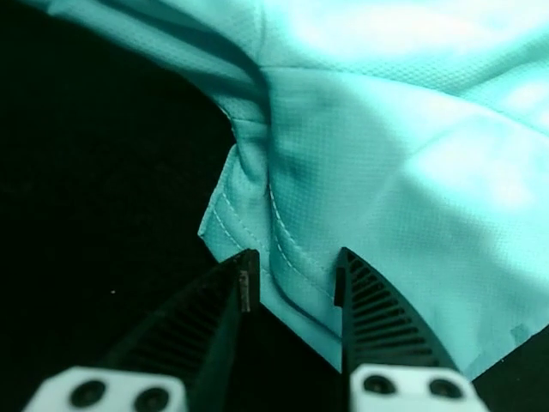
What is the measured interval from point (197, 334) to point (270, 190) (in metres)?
0.059

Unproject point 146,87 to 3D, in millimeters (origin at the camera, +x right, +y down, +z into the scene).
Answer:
(-43, -39, 135)

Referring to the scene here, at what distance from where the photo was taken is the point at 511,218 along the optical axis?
0.456ft

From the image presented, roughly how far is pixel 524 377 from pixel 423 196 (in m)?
0.099

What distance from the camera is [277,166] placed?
0.131 m

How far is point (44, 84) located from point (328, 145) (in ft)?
0.324

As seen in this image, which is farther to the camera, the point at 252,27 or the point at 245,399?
the point at 245,399

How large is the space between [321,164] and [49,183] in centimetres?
9.6

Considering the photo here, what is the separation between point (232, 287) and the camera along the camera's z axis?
0.373 feet

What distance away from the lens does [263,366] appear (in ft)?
0.518

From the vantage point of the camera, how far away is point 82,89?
0.134 metres

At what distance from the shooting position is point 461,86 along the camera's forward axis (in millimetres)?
127

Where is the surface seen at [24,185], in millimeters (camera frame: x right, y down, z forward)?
(-88, -5, 140)

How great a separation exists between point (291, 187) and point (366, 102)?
0.119ft

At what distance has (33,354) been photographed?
15.2 cm

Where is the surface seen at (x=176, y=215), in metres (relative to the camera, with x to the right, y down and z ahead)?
(-0.035, 0.005, 0.144)

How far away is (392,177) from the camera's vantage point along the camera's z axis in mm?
131

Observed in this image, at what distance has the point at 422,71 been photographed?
0.123m

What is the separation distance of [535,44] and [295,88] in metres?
0.081
